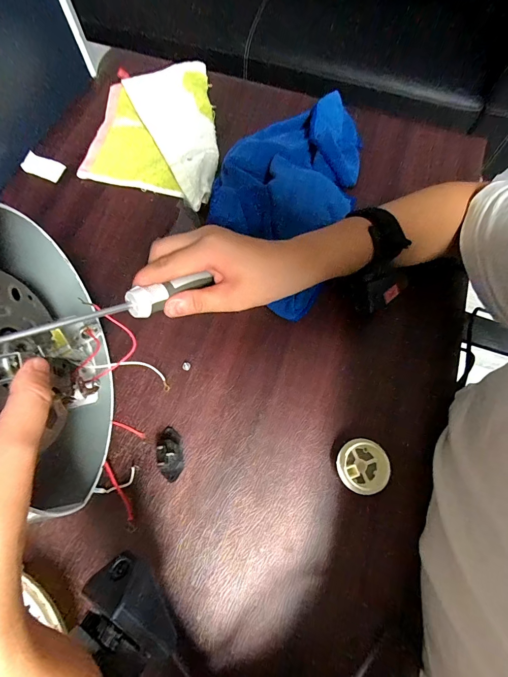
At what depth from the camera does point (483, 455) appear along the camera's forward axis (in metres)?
0.225

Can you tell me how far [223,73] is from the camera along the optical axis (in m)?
0.530

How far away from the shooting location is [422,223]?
32.1 cm

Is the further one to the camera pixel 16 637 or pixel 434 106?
pixel 434 106

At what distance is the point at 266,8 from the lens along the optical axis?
37.6 centimetres

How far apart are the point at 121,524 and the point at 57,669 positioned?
164 millimetres

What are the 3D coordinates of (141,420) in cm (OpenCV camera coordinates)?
(-11.3, 8.3, 32.6)

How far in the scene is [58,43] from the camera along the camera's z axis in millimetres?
428

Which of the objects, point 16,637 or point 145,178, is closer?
point 16,637

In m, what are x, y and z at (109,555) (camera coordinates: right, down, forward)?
(-0.126, 0.189, 0.281)

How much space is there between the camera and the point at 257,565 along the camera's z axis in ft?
0.939

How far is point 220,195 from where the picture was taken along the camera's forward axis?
1.248ft

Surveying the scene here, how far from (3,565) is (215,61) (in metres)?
0.659

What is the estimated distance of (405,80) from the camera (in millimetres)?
1084

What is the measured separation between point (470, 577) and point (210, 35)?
67.8 cm

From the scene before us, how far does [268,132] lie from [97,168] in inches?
9.26

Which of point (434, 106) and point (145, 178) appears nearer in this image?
point (145, 178)

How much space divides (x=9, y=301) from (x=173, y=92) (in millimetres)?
398

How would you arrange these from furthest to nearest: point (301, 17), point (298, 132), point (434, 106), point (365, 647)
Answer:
point (434, 106)
point (298, 132)
point (301, 17)
point (365, 647)

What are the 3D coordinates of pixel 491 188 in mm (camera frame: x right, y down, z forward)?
(226, -143, 308)

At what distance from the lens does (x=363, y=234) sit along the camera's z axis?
0.291 m

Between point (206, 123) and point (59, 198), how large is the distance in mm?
222

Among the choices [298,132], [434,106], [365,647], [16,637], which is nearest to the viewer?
[16,637]
